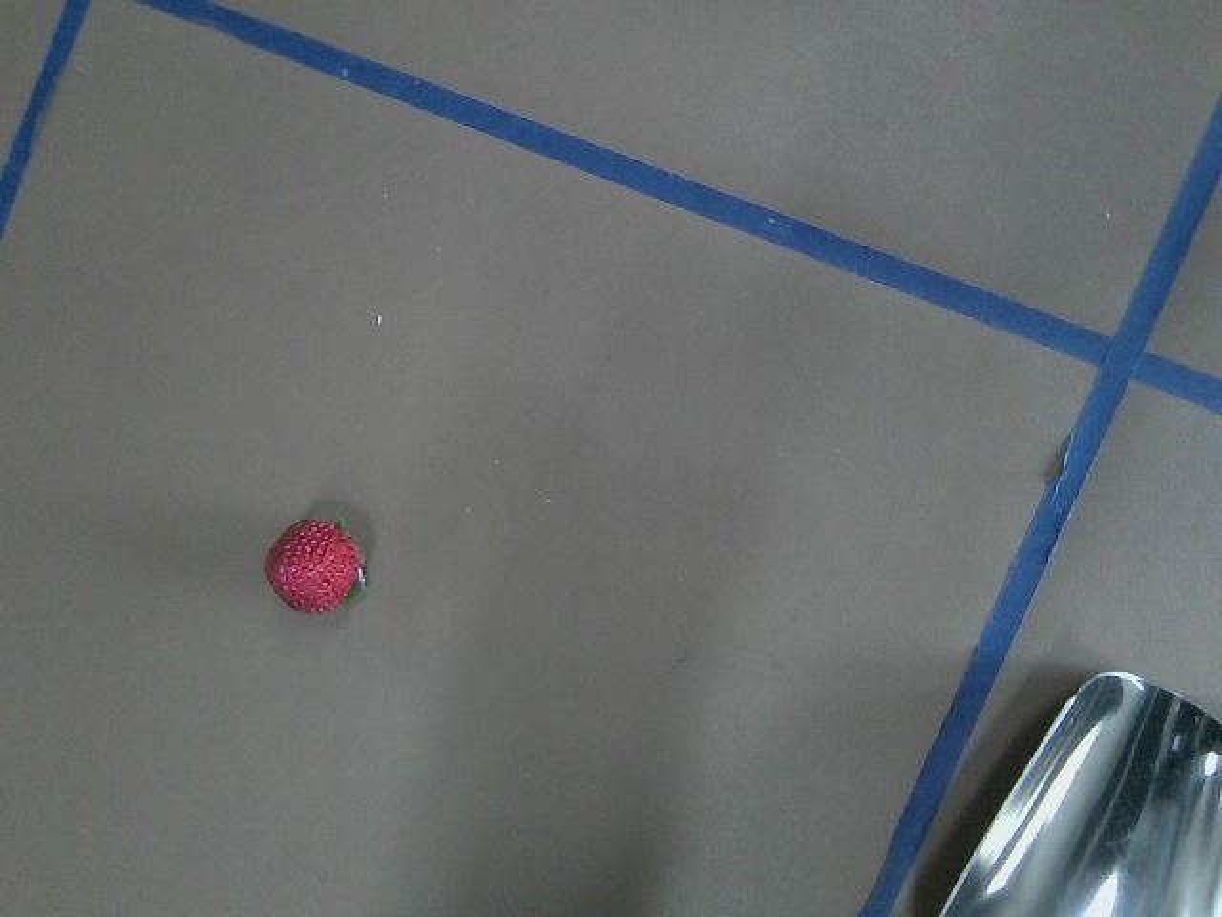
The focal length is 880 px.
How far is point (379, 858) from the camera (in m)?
0.321
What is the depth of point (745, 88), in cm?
30.1
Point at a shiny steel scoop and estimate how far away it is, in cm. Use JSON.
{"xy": [1104, 830], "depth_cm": 27.7}
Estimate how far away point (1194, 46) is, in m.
0.281
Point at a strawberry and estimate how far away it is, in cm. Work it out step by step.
Position in the image: (316, 564)
Edge pixels: (274, 592), (353, 541)
Size in the image = sqrt((353 - 274)^2 + (592 - 541)^2) = 94 px
Actual size ≈ 3.0 cm
Depth = focal length * actual size / size in the image = 880 * 3.0 / 94 = 28.1 cm
